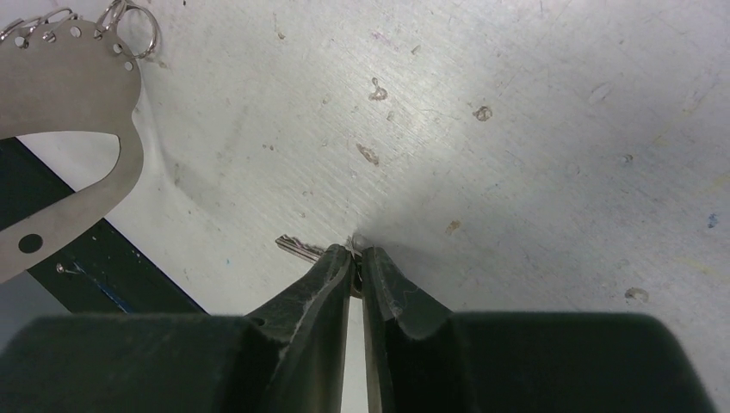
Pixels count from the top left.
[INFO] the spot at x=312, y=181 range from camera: 0.161 m
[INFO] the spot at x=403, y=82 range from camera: 0.129 m
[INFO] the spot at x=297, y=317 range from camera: 0.075 m
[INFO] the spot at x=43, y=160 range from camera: 0.253 m
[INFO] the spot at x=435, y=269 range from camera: 0.151 m
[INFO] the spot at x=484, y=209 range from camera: 0.133 m
